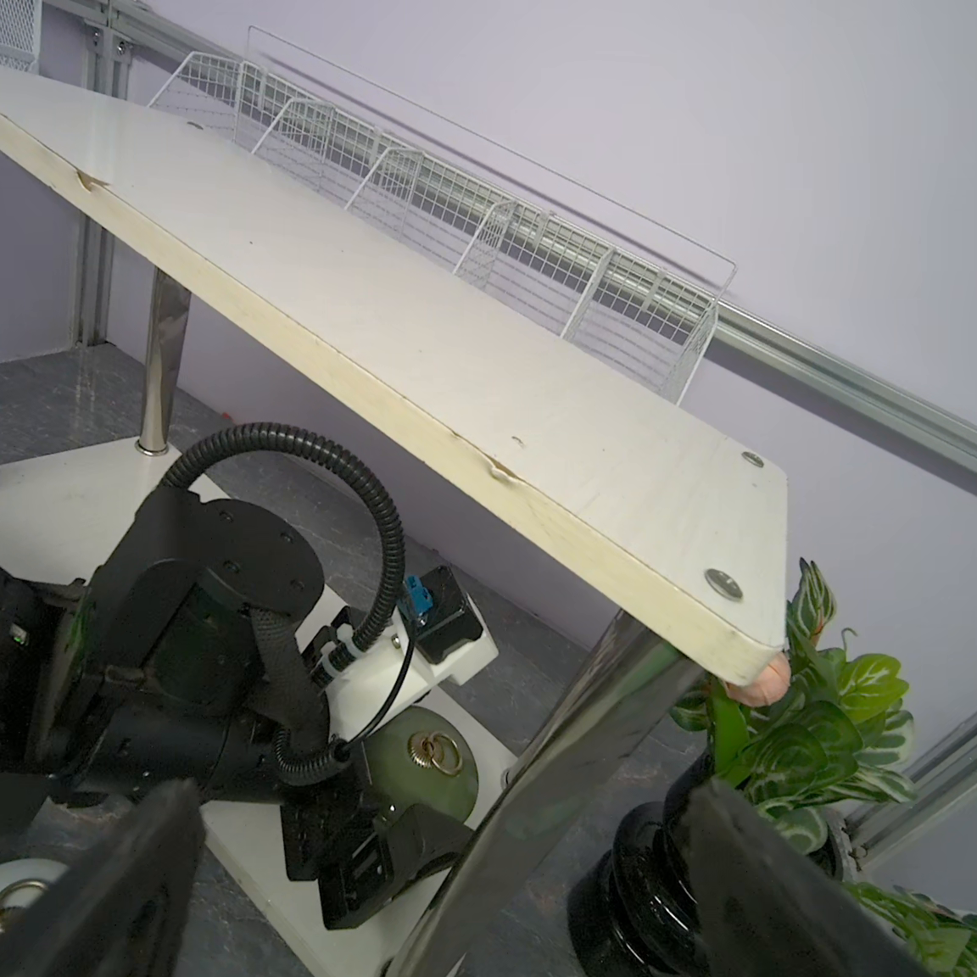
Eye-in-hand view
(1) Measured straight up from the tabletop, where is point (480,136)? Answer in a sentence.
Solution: Its height is 75 mm.
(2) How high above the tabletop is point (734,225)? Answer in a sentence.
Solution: Its height is 97 mm.
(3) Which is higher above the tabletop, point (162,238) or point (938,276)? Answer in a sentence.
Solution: It's point (938,276).
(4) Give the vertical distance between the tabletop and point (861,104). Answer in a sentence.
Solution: It's 203 mm up.
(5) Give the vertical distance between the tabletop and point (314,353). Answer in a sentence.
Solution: It's 0 mm up.
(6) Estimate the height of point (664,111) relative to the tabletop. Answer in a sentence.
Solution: Its height is 149 mm.
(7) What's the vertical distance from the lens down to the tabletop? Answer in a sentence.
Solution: The camera is at 75 mm.
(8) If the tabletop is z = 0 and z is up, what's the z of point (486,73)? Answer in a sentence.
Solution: Its height is 122 mm.
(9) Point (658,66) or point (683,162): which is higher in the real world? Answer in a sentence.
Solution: Point (658,66) is higher.
